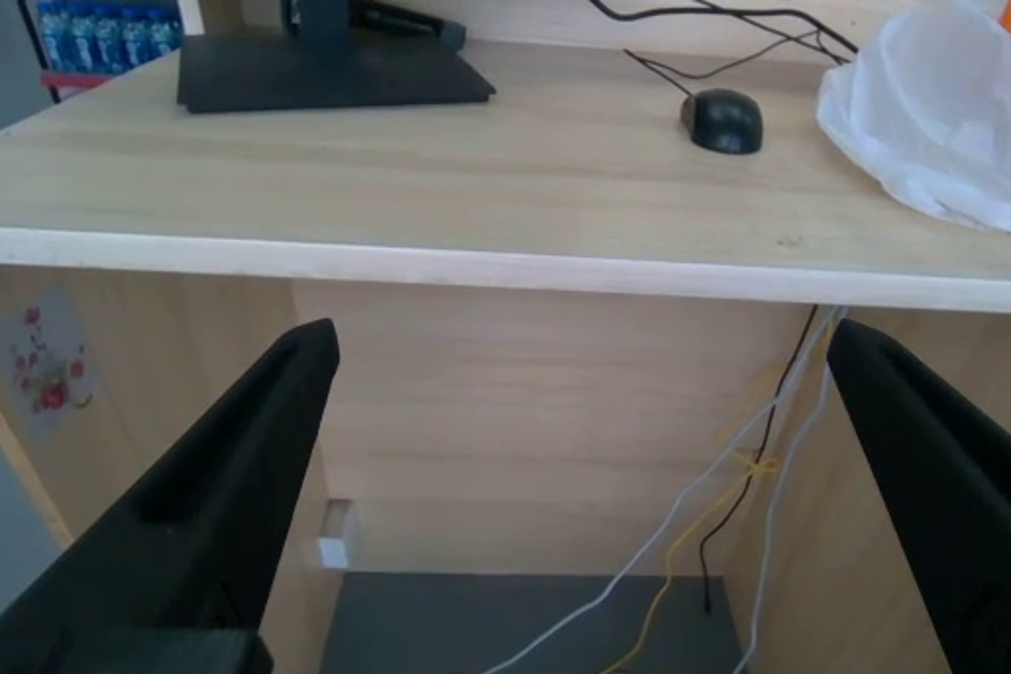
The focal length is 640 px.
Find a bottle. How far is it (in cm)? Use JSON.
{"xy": [130, 42], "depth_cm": 150.8}
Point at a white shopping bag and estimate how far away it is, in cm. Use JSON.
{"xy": [994, 140], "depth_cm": 35.0}
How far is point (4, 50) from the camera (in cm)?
165.9
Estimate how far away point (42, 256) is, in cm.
29.8
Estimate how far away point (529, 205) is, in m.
0.35
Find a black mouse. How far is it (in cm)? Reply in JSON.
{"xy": [723, 120], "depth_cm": 45.4}
